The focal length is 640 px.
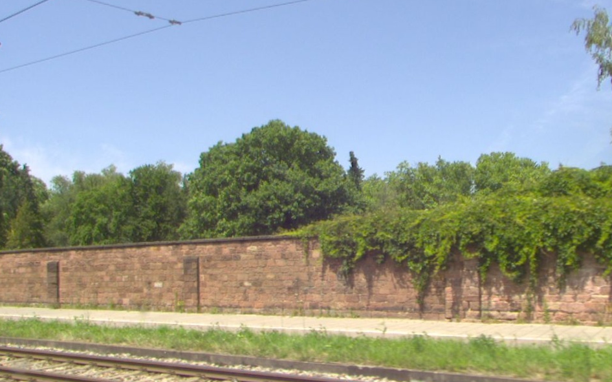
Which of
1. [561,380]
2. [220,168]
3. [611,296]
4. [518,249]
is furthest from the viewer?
[220,168]

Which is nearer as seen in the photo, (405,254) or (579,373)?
(579,373)

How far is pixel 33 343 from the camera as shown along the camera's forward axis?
13.4 m

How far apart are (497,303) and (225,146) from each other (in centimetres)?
6272

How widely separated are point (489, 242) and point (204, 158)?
60.3 metres

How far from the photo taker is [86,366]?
10.7 meters

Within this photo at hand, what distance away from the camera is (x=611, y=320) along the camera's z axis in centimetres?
1240

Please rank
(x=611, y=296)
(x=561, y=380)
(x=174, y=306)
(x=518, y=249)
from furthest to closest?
1. (x=174, y=306)
2. (x=518, y=249)
3. (x=611, y=296)
4. (x=561, y=380)

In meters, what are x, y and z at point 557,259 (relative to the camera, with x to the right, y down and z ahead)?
(5.32, 1.38, 13.10)

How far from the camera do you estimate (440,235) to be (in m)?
14.0

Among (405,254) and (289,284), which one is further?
(289,284)

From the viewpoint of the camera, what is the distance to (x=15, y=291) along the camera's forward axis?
24651 mm

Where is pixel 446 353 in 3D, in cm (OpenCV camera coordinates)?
(193, 215, 846)

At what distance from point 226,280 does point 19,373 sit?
354 inches

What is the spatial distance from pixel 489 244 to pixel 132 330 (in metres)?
7.76

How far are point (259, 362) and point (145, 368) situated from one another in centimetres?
187

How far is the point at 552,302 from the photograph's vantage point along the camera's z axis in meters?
13.1

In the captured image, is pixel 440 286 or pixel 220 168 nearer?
pixel 440 286

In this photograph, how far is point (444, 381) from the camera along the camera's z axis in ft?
26.2

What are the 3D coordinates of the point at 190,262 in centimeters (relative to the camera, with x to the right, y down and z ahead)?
(-344, 208, 1913)

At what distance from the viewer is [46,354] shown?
462 inches

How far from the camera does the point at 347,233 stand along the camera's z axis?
626 inches

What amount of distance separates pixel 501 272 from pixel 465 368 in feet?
20.0
